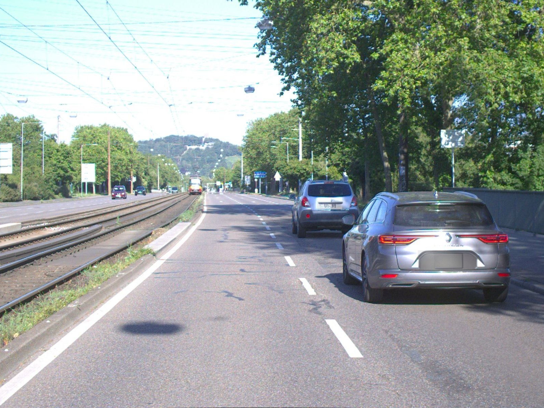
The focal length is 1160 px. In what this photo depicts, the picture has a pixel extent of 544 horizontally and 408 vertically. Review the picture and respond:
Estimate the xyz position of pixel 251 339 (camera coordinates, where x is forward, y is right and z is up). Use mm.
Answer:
(11658, -205, -1345)

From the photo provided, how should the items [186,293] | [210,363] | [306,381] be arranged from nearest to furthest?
1. [306,381]
2. [210,363]
3. [186,293]

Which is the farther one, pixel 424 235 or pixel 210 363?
pixel 424 235

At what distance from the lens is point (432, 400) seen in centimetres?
843

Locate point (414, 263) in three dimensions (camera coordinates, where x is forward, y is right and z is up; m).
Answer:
(13.69, 1.68, -0.69)

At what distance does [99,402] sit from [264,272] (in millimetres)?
12244

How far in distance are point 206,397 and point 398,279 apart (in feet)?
18.5

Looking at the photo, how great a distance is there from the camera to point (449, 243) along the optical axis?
13626 mm

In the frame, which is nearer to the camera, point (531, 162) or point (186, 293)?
point (186, 293)

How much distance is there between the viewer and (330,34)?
4671 centimetres

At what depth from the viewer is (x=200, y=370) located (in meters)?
9.73

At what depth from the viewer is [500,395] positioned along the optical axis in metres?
8.66

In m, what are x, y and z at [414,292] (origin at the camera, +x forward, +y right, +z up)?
(13.67, 1.67, -1.03)

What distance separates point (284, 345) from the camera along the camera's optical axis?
11.1 m

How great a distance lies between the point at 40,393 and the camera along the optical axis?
8.51 meters

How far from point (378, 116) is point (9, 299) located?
59596 millimetres

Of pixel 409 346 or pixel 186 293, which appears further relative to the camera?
pixel 186 293

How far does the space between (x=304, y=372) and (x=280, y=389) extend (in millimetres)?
813

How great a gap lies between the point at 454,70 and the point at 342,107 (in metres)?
20.9

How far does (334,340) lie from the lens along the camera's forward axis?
11.5 meters

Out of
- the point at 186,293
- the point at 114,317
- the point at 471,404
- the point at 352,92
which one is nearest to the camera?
the point at 471,404

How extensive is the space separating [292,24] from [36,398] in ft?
146

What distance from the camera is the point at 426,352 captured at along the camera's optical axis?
10882mm
